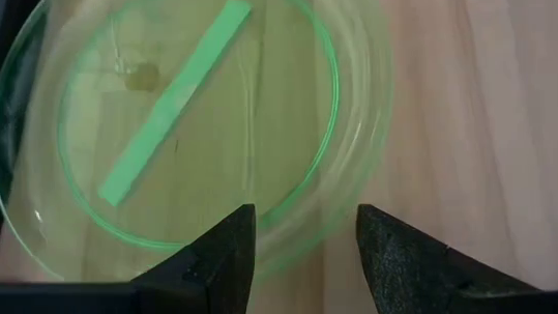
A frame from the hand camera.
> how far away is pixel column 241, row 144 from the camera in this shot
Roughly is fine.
~0.13 metres.
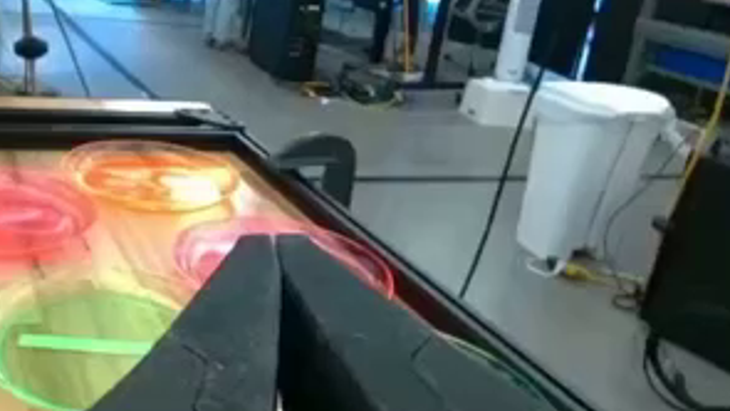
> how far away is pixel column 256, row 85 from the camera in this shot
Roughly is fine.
~4.86 metres.
